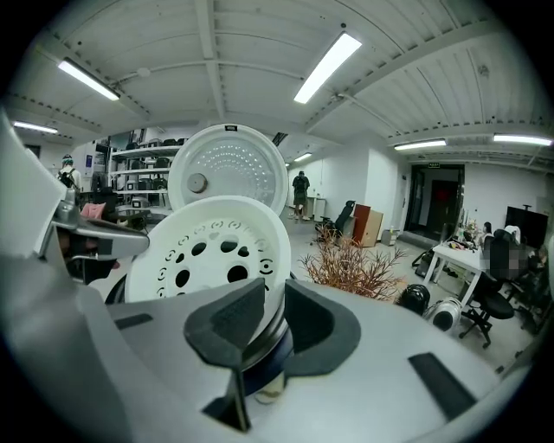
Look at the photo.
Query: what's the real distance pixel 183,255 to pixel 318,149
No need to be exact.
Result: 4.9 m
Query: Pixel 263,189 and pixel 321,195: distance? No need to be exact.
Result: 4.2 m
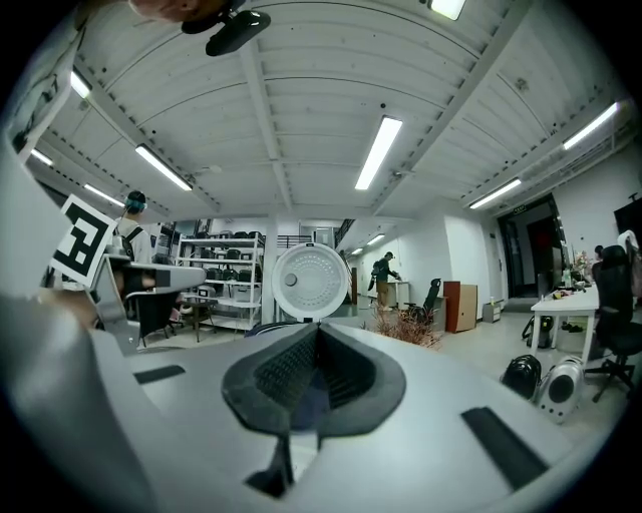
Query: what's the real distance pixel 453,316 to pixel 453,184
No need to be exact.
Result: 2.6 m
Query: Pixel 348,323 and pixel 345,167: distance? No need to be exact.
Result: 3.1 m
